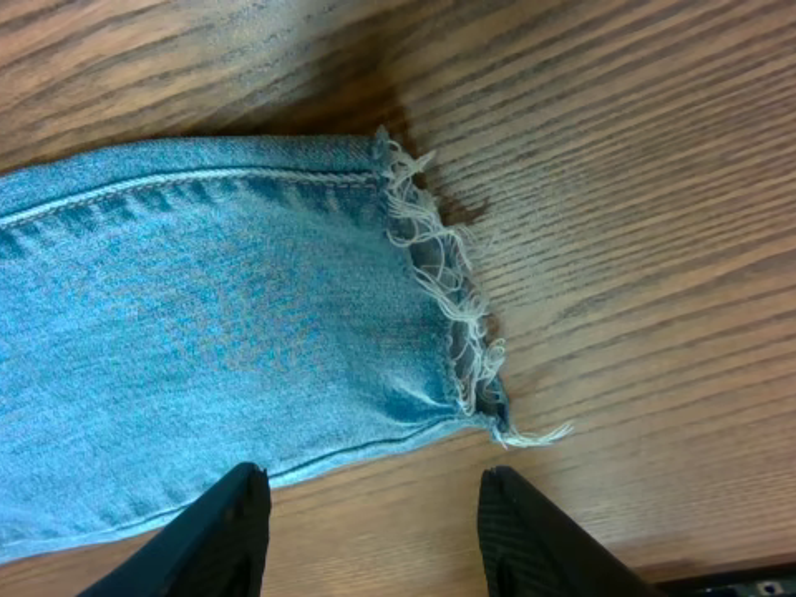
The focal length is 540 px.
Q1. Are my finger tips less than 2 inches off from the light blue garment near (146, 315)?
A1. no

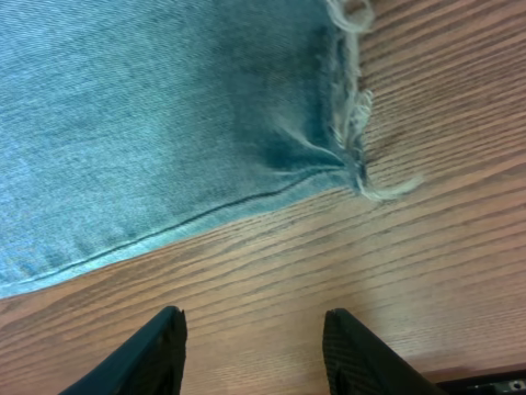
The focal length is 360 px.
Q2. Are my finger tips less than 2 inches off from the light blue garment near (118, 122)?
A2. no

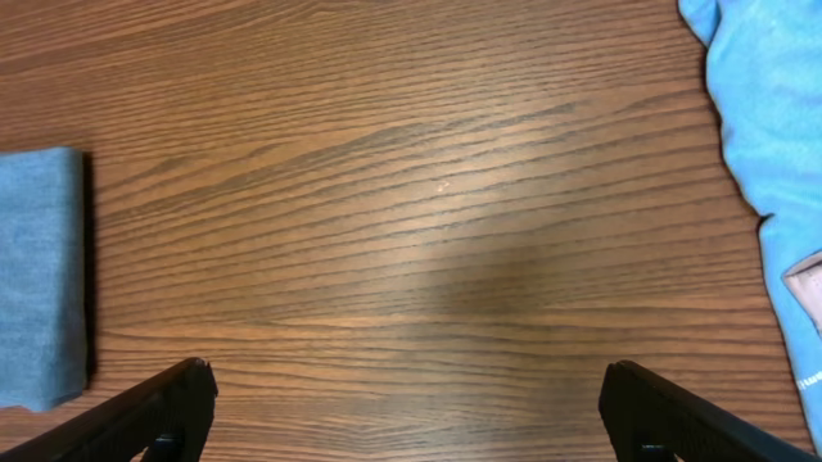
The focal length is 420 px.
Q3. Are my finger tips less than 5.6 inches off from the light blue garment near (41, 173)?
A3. no

